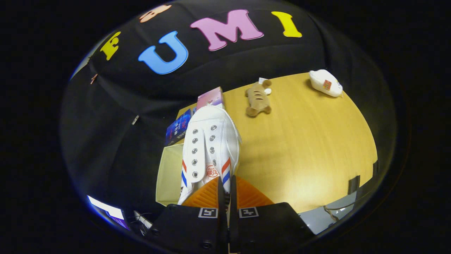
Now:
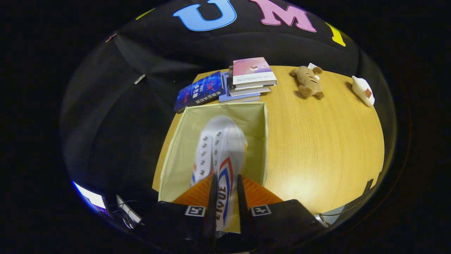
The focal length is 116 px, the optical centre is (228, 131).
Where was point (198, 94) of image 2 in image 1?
[177, 131]
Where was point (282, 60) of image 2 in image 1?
[241, 80]
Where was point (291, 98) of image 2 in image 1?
[242, 120]
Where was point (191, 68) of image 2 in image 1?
[174, 104]
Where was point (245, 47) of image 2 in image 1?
[206, 80]
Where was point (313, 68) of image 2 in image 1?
[263, 82]
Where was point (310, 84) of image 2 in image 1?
[254, 103]
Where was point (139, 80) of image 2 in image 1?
[135, 121]
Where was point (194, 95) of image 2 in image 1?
[175, 132]
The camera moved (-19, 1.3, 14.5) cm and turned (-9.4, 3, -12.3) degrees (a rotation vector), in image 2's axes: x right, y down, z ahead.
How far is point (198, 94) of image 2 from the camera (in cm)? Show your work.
Match in image 1: (177, 131)
Lens distortion: too large to triangulate
Estimated depth ~ 49.0 cm
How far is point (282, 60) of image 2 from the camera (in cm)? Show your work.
Match in image 1: (241, 80)
Lens distortion: too large to triangulate
Estimated depth ~ 53.3 cm
